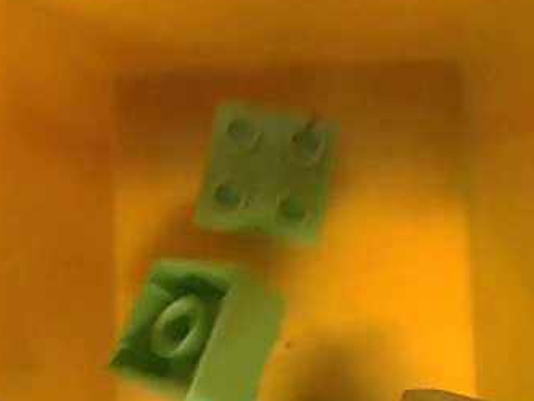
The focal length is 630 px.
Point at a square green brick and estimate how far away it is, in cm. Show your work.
Location: (271, 158)
Opposite edges: (208, 162), (330, 183)
Span in pixels = √((330 − 208)² + (183 − 162)²) = 124 px
Real span ≈ 3.1 cm
Distance from the camera = focal length × real span / span in pixels = 630 × 3.1 / 124 = 15.8 cm
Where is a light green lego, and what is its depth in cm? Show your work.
Location: (195, 343)
Opposite edges: (174, 400), (233, 264)
Span in pixels = √((233 − 174)² + (400 − 264)²) = 148 px
Real span ≈ 3.1 cm
Distance from the camera = focal length × real span / span in pixels = 630 × 3.1 / 148 = 13.2 cm
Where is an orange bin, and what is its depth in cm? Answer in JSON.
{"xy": [478, 31], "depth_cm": 14.1}
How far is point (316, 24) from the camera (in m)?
0.139
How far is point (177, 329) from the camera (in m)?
0.134
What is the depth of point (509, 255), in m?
0.138
